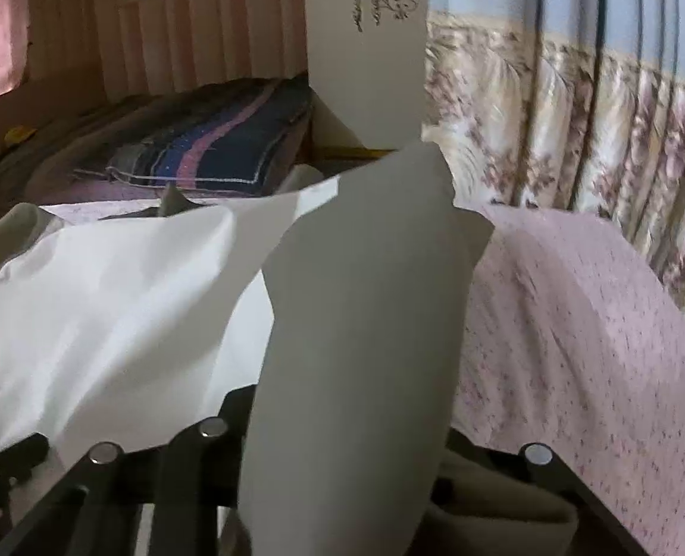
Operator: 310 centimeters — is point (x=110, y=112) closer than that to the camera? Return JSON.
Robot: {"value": true}
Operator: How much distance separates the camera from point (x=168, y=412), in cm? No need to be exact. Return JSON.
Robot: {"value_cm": 18}
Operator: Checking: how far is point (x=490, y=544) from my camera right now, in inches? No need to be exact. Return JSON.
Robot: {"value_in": 2}
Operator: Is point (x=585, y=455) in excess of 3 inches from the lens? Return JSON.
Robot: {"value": true}
